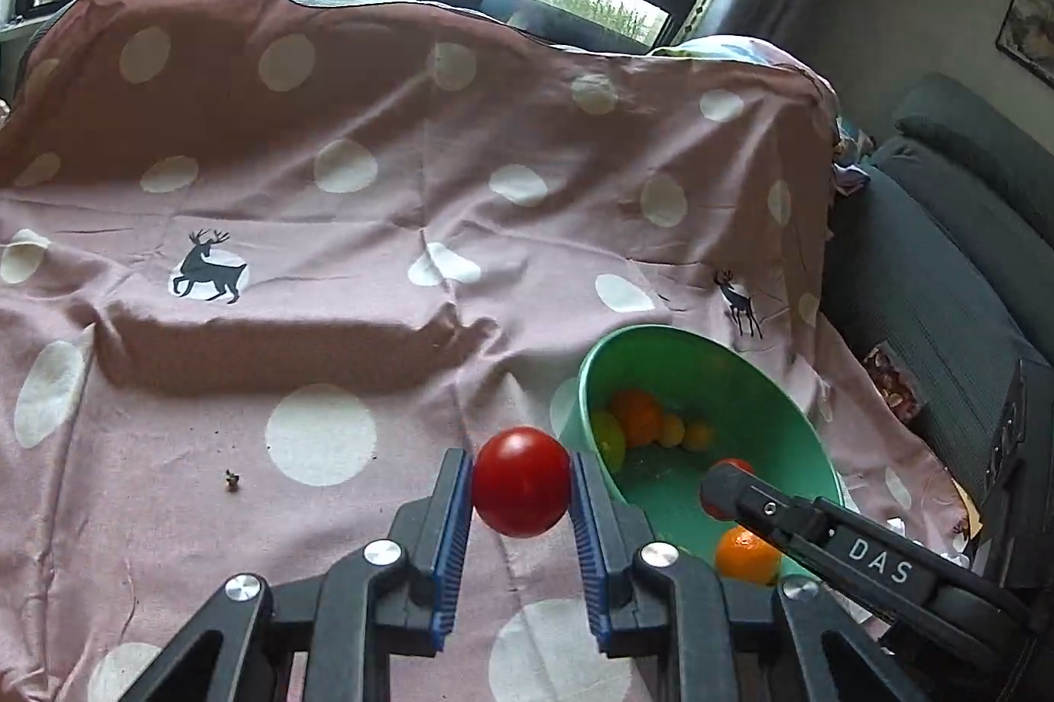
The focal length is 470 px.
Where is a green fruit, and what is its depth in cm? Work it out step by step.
Location: (611, 428)
Opposite edges: (601, 411), (618, 469)
Apparent size = √((618 - 601)² + (469 - 411)²) = 60 px
Actual size ≈ 4.0 cm
Depth = focal length · actual size / apparent size = 470 · 4.0 / 60 = 31.3 cm
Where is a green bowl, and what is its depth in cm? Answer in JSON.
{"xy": [692, 373], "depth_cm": 33.6}
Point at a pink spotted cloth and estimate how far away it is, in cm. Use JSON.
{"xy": [442, 201], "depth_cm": 45.7}
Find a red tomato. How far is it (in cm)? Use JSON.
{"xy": [523, 470], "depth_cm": 11.5}
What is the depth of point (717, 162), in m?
0.57
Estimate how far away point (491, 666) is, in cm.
18.5
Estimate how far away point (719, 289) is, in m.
0.57
